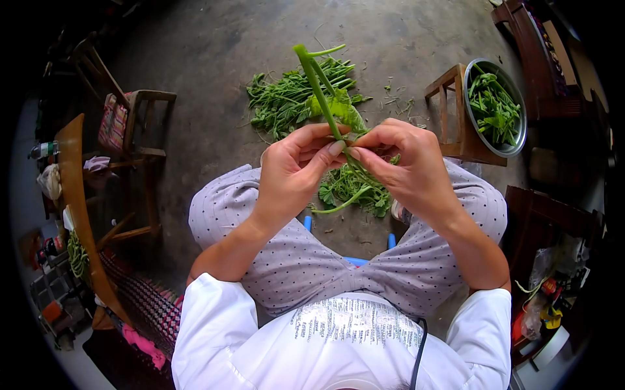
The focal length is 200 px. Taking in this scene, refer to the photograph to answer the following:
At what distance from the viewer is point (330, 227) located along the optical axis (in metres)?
0.78

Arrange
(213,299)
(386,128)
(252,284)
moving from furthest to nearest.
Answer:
(252,284) > (213,299) > (386,128)

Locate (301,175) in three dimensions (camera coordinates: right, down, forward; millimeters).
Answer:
(-14, -20, 196)

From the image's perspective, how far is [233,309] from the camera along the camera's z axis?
23.7 centimetres

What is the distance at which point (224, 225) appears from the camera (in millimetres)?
308

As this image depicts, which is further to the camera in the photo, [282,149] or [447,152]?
[447,152]

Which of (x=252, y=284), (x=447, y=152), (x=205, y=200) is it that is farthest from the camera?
(x=447, y=152)

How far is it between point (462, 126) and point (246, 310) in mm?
616

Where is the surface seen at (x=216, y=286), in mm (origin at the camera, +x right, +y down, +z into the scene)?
(-144, 134, 246)

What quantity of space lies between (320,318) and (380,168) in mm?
216

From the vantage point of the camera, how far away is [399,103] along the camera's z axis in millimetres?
651

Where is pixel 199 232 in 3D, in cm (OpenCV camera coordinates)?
(-19.7, 6.3, 29.8)

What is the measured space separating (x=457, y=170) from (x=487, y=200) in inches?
6.78

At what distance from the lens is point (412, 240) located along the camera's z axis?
392mm

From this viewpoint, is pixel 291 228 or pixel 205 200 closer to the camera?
pixel 205 200

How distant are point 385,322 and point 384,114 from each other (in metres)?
0.67

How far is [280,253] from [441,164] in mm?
329

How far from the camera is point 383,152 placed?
0.22 m

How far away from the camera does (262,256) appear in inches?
13.85

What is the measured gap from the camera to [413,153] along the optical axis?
6.12 inches

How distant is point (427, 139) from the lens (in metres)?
0.15

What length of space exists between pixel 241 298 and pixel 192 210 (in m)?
0.17

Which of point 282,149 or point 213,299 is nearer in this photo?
point 282,149
